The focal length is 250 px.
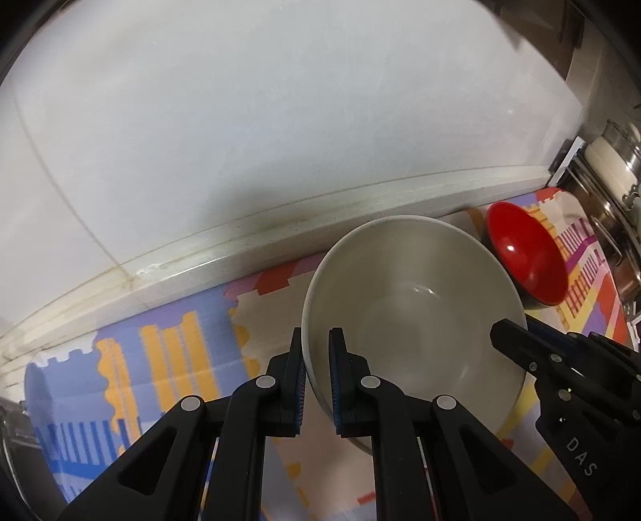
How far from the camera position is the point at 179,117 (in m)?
0.09

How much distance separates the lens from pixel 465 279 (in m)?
0.14

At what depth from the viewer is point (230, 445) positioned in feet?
0.16

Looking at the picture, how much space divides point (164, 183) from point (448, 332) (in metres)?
0.20

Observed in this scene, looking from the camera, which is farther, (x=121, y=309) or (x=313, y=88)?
(x=121, y=309)

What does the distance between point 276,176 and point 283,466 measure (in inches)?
8.08

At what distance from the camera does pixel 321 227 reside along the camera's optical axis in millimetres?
197

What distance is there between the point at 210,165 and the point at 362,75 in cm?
10.6

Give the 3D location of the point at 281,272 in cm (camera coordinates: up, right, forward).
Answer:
(0.0, -3.0, 20.5)

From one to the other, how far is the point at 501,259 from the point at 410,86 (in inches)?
5.92

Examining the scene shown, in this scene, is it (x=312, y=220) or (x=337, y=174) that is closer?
(x=337, y=174)

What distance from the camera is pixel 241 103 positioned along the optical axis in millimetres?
102

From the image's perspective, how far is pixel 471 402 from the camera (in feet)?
0.36

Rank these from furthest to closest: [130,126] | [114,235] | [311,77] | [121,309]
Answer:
[121,309]
[114,235]
[311,77]
[130,126]

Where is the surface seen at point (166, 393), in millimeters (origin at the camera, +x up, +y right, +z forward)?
(-99, -123, 154)

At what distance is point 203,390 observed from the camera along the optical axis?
160 mm

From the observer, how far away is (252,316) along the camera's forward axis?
0.19m

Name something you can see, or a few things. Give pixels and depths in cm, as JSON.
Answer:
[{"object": "red bowl", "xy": [525, 256], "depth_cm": 21.0}, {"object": "colourful mat", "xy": [160, 360], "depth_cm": 16.5}, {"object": "white bowl", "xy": [417, 305], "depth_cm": 15.5}]
